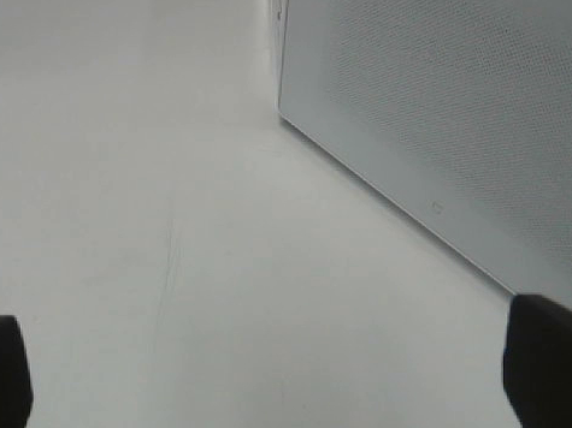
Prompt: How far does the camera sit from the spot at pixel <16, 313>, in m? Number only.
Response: 0.40

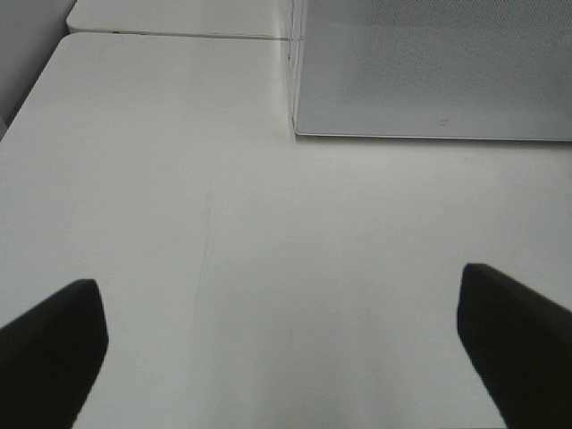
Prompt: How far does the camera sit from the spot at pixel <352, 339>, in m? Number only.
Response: 0.37

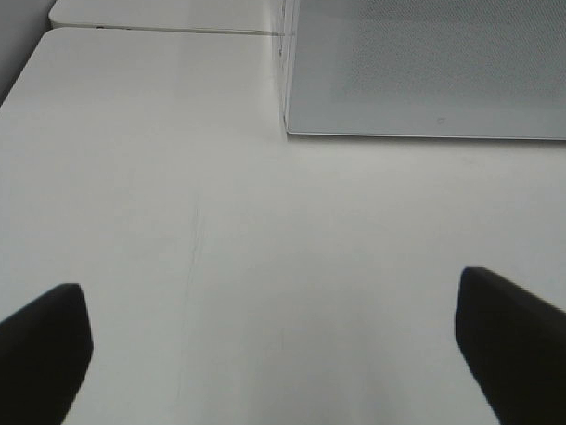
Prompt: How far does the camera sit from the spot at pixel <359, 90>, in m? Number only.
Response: 0.48

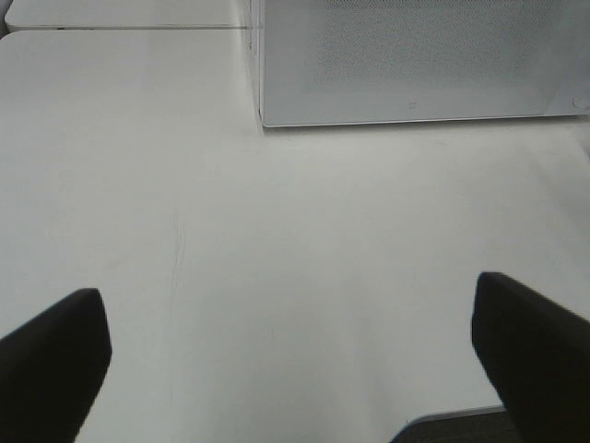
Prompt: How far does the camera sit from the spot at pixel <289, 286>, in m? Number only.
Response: 0.40

